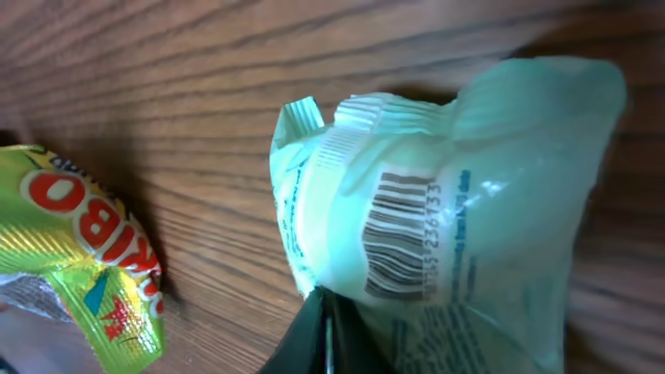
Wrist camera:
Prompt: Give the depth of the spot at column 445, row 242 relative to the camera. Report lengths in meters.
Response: 0.064 metres

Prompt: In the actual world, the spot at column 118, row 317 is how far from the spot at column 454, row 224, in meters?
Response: 0.177 metres

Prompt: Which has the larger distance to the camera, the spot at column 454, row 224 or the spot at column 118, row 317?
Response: The spot at column 118, row 317

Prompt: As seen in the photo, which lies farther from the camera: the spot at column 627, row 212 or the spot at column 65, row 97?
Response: The spot at column 65, row 97

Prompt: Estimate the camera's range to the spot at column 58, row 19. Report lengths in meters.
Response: 0.153 metres

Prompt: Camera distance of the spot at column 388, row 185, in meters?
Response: 0.070 metres

